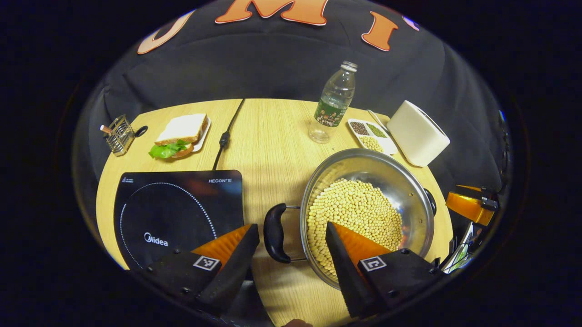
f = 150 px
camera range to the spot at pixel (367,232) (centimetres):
20.8
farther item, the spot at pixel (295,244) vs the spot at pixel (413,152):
spot at pixel (413,152)
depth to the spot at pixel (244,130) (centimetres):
34.2
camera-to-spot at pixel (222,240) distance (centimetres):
10.0
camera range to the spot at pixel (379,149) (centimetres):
34.9
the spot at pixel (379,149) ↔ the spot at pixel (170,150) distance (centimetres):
51.7
